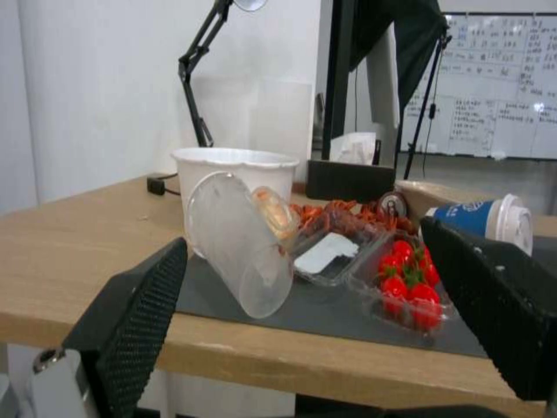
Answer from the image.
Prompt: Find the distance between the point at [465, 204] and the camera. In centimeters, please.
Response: 39.6 cm.

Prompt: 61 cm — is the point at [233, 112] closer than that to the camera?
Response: No.

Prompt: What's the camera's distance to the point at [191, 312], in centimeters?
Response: 26.0 cm.

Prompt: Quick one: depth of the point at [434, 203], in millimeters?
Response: 456 mm.

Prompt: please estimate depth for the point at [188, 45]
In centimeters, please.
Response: 80.8 cm.

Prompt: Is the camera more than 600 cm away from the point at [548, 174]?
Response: No.

